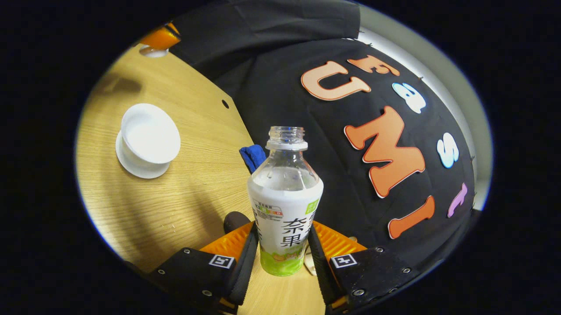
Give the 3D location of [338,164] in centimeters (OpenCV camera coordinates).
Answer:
(20.0, 1.5, 46.8)

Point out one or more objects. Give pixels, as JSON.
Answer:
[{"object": "teacup", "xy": [150, 139]}, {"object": "coaster", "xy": [236, 221]}, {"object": "water bottle", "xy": [285, 201]}]

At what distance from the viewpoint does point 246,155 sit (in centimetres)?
37.7

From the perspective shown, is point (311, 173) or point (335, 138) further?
point (335, 138)

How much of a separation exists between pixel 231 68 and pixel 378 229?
1.094 metres

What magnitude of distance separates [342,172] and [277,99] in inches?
17.13

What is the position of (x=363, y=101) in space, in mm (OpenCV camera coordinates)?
(342, -281, 465)

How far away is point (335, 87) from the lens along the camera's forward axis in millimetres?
502

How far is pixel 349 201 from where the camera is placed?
1.449ft

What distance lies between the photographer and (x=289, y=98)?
21.53 inches

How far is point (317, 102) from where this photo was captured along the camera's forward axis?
1.680 ft

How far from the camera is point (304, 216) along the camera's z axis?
0.088 m

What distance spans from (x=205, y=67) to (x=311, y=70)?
1.838 ft

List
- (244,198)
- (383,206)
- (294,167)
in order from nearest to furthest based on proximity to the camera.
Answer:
(294,167) < (244,198) < (383,206)

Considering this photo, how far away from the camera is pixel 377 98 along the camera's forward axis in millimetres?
454

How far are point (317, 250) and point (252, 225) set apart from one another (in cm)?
6.9

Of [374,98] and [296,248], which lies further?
[374,98]

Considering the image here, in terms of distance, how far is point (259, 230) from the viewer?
10.3cm
